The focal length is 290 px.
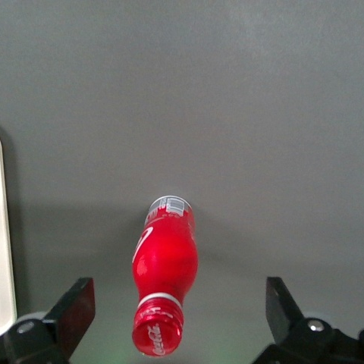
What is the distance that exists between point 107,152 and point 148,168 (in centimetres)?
4.6

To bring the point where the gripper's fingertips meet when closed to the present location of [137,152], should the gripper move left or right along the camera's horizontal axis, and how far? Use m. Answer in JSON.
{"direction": "left", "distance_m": 0.045}

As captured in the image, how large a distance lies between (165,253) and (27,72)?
0.767 feet

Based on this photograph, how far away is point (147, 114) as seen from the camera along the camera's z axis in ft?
1.008

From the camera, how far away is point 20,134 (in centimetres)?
30.9

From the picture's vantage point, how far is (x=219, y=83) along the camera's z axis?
302mm

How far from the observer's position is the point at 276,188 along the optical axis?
12.89 inches

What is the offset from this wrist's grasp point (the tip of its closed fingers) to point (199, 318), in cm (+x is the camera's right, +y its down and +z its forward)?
(2.4, 11.6, 20.6)

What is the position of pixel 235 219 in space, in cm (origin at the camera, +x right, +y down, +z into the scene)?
(6.2, 4.3, 33.4)

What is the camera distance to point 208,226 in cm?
33.5

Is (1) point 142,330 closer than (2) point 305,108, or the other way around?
(1) point 142,330

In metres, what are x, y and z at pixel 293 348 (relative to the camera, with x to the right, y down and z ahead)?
(0.032, 0.048, 0.081)

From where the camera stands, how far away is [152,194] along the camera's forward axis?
32.6 cm

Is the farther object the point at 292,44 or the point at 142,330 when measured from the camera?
the point at 292,44

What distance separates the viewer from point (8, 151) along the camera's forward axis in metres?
0.312

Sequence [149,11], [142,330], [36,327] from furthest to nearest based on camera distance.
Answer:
[149,11] → [142,330] → [36,327]

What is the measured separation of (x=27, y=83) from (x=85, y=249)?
18.6 cm

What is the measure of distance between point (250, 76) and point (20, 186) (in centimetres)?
27.2

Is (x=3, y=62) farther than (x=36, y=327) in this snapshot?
Yes

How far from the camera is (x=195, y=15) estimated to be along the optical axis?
287 mm

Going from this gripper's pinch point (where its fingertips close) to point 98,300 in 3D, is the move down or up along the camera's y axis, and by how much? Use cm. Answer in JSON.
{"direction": "down", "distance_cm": 8.9}

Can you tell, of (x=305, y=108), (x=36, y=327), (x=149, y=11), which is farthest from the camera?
(x=305, y=108)

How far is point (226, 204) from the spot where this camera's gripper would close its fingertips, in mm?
185

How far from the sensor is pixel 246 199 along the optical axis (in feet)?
1.081

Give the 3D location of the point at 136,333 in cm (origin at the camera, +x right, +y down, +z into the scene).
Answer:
(-2.4, 8.1, 15.6)

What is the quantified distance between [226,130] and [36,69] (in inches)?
7.95

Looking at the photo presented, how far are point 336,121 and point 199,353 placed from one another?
1.081 feet
